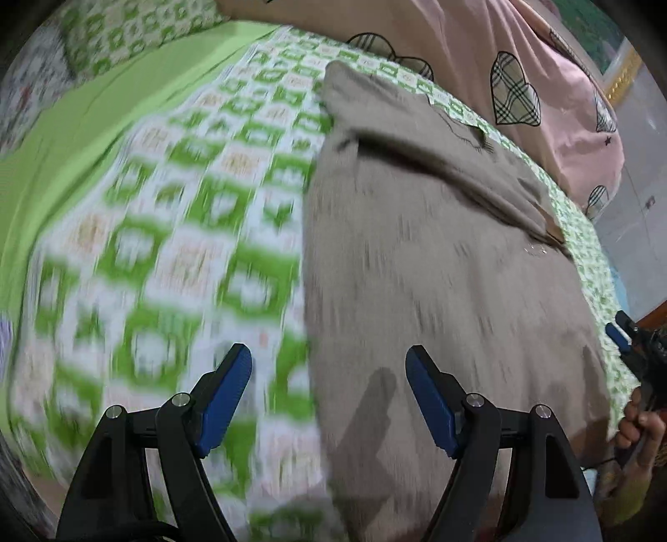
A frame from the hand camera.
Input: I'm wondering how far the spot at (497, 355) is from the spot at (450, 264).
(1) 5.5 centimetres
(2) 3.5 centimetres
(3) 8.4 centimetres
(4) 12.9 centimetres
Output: 3
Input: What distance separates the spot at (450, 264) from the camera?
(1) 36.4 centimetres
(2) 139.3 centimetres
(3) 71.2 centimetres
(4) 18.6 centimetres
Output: 4
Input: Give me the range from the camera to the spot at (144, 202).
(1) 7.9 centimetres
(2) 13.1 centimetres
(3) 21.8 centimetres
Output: 2
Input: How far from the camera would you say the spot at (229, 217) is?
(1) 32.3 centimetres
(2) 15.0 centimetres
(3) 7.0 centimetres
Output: 2
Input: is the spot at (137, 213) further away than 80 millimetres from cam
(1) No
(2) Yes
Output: 2
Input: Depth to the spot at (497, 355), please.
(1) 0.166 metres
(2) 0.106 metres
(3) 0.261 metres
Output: 1
